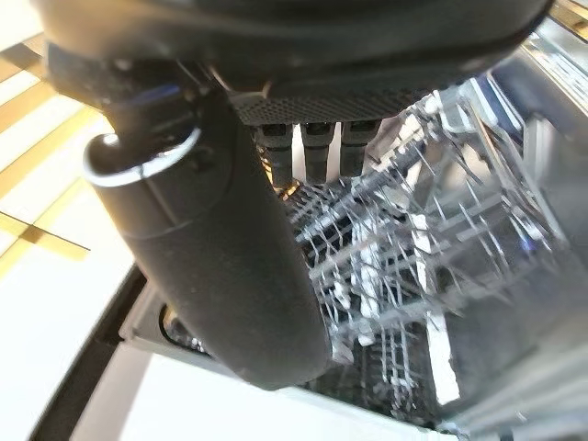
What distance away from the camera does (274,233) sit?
6.5cm

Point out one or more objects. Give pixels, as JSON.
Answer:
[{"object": "wire rack", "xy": [394, 277]}]

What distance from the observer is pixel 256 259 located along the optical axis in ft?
0.207

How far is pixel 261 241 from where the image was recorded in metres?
0.062

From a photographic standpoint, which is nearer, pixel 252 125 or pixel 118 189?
pixel 118 189

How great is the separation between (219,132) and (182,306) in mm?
43

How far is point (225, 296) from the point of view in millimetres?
66

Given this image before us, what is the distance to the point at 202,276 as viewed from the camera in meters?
0.061

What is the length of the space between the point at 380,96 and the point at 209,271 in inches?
2.18

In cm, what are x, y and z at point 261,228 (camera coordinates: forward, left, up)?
(6.1, 0.7, 0.0)

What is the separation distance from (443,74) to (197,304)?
7.0cm

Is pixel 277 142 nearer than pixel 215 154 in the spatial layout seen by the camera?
No

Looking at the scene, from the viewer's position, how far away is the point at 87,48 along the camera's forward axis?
0.043m

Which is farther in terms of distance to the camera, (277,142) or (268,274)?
(277,142)

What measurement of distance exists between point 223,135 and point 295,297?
0.045m

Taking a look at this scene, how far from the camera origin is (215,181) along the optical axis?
0.169ft

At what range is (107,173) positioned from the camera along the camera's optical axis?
4.9 centimetres

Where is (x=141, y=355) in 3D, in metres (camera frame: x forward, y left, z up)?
(0.267, 0.147, -0.121)
